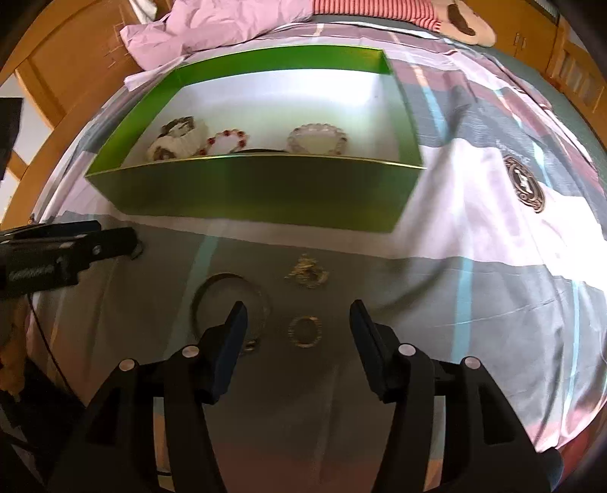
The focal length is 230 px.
How far does the camera sit from the brooch at column 307, row 273 in centimetres? Tell me briefly. Answer: About 15.5 centimeters.
Determine whether the brooch at column 307, row 273 is wider than 3.8 centimeters. Write 1 for yes and 0 for no. Answer: 0
